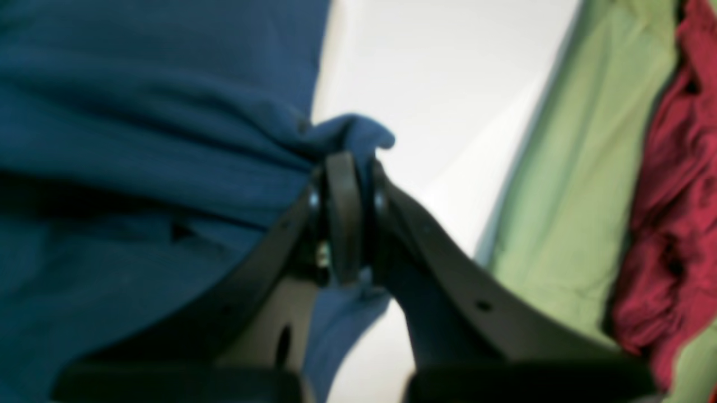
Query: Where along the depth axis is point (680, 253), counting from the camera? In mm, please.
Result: ~291 millimeters.
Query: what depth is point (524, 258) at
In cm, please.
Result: ~25.6 centimeters.
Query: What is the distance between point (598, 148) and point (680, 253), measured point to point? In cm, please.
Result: ~14.5 centimeters.
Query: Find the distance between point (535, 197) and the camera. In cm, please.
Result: ~24.7 centimeters.
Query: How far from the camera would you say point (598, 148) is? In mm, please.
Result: ~263 millimeters.
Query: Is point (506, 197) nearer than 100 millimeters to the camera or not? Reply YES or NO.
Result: NO.
